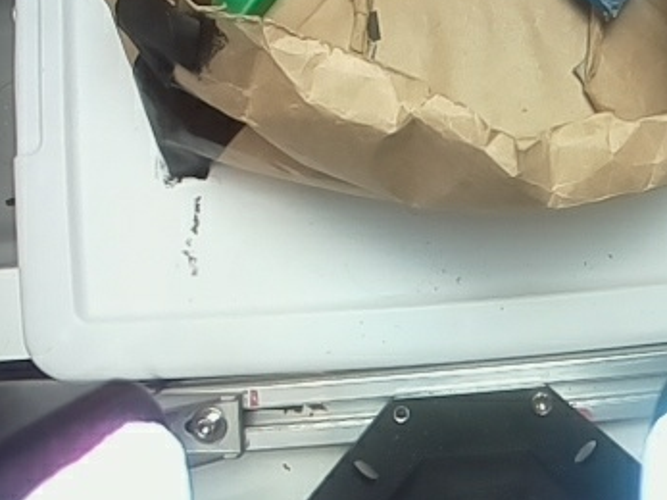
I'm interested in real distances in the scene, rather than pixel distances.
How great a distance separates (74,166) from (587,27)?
246mm

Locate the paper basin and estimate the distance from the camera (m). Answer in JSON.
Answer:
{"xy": [448, 139], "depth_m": 0.175}

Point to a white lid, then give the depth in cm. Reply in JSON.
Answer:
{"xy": [448, 274], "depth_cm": 27.9}

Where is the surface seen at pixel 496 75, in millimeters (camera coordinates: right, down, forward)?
(74, -79, 278)

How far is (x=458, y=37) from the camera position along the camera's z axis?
0.282 metres

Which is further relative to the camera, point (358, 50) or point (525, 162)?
point (358, 50)

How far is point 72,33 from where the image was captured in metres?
0.299

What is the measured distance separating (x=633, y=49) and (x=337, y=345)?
19.0 cm

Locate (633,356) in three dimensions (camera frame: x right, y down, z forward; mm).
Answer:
(132, 48, 271)

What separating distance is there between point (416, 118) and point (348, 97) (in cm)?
2.0

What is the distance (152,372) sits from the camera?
0.295 m

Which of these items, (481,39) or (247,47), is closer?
(247,47)

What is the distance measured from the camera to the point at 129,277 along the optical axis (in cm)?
29.6

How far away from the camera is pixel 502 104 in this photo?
27.7 centimetres

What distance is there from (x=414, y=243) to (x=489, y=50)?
0.095m

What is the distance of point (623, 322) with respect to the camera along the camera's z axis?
0.888ft

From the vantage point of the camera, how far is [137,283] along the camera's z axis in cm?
29.6

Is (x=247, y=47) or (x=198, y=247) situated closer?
(x=247, y=47)

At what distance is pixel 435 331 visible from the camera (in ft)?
0.918
